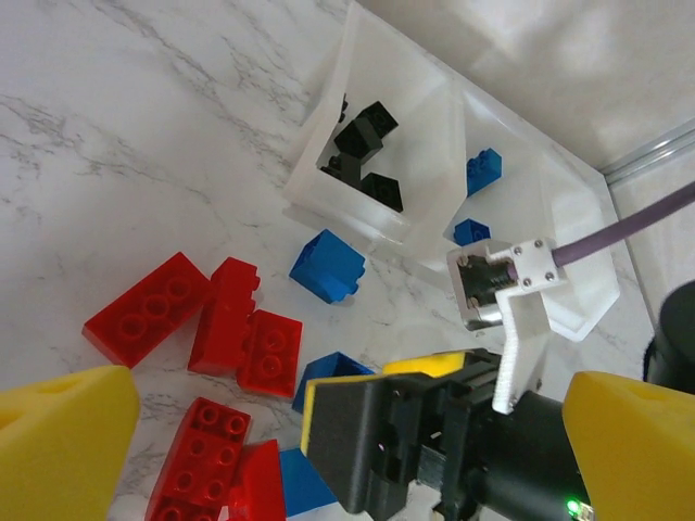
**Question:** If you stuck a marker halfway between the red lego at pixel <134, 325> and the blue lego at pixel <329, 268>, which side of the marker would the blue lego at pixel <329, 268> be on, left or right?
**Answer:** right

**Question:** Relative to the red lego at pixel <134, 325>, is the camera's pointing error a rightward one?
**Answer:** yes

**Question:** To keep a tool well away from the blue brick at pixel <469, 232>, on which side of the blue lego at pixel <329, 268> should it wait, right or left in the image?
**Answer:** left

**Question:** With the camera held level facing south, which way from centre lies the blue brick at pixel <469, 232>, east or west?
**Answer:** west

